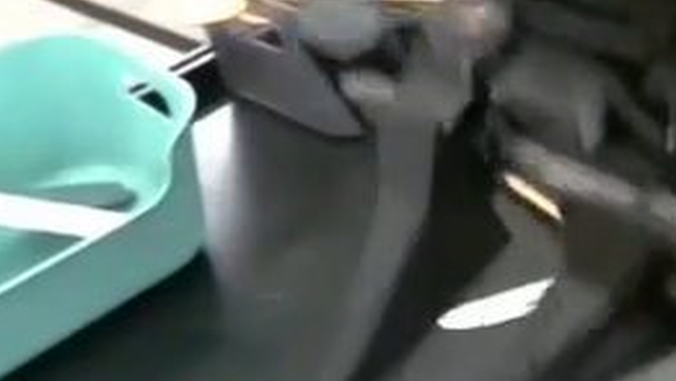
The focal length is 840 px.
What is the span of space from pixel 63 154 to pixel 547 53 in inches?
13.71

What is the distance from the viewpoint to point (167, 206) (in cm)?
39.1

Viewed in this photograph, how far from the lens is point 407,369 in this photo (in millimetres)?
355

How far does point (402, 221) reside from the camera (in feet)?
0.708

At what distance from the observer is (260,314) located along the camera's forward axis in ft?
1.303

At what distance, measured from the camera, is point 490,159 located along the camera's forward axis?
225 millimetres

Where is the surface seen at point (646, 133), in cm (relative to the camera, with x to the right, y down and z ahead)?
(7.2, -1.4, 19.3)

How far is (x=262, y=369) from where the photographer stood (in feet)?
1.209

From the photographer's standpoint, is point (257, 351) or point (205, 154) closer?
point (257, 351)

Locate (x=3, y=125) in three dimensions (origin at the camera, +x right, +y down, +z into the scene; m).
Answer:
(-0.172, -0.031, 0.472)

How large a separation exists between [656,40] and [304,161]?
0.324m

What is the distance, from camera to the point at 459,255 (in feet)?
0.745

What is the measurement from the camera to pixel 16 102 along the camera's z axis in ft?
1.550

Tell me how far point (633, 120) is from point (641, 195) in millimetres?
21

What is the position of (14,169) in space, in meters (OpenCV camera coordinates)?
(-0.171, -0.009, 0.481)

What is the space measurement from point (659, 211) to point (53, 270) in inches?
10.63

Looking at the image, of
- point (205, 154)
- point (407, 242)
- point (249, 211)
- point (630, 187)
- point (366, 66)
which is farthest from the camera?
point (205, 154)

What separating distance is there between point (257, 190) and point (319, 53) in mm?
235

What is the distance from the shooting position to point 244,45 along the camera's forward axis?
509mm

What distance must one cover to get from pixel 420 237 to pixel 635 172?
0.055 meters

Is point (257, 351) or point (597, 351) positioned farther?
point (257, 351)

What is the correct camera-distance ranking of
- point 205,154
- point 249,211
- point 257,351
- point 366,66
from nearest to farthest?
point 366,66, point 257,351, point 249,211, point 205,154

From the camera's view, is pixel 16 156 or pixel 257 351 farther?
pixel 16 156
